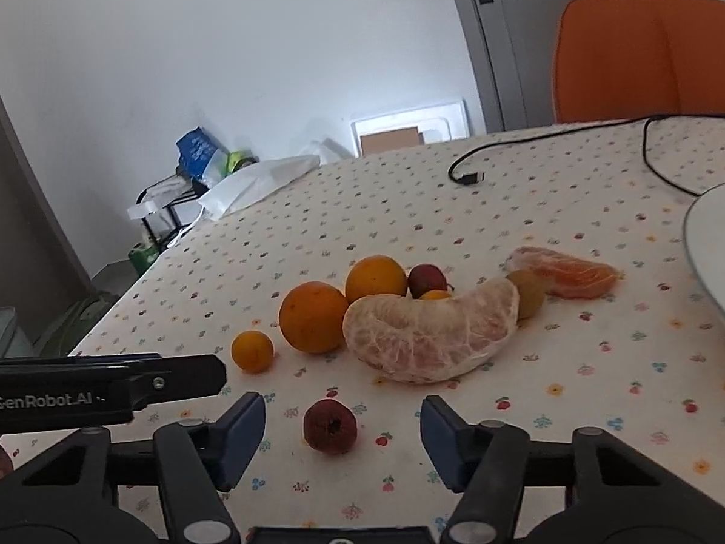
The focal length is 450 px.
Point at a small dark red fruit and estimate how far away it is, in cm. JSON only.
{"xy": [330, 426], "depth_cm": 19.4}
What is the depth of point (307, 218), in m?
0.45
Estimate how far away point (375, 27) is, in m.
1.52
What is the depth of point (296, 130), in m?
1.86
